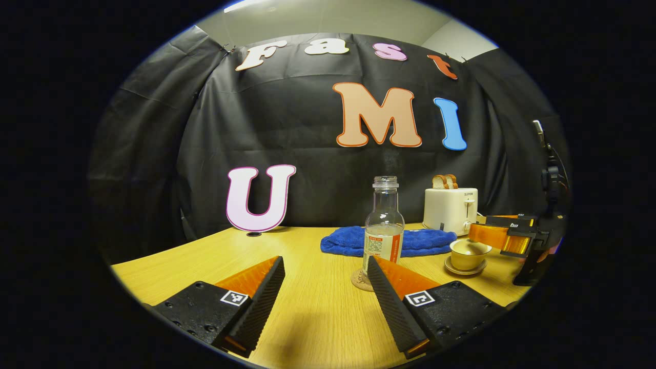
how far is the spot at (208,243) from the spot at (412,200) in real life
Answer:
approx. 75.0 cm
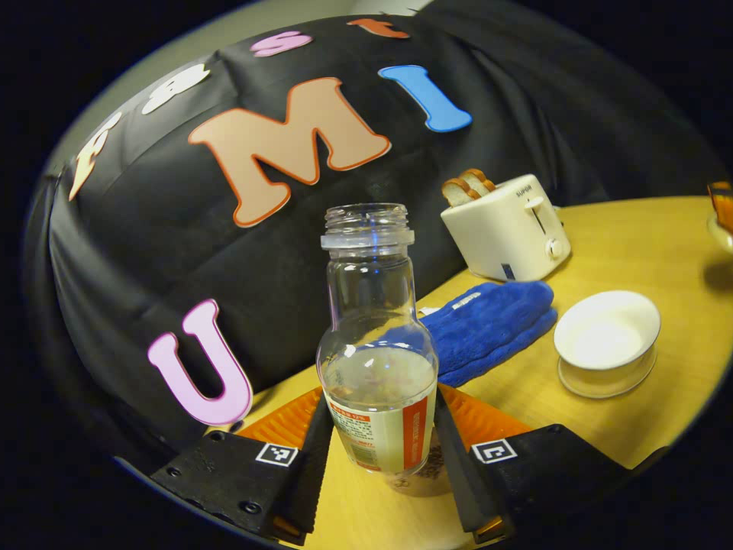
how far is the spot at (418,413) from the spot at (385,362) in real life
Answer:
approx. 3.4 cm
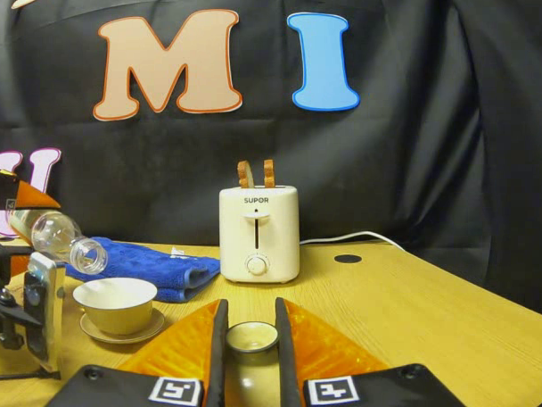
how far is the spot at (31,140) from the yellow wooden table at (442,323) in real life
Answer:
approx. 104.2 cm
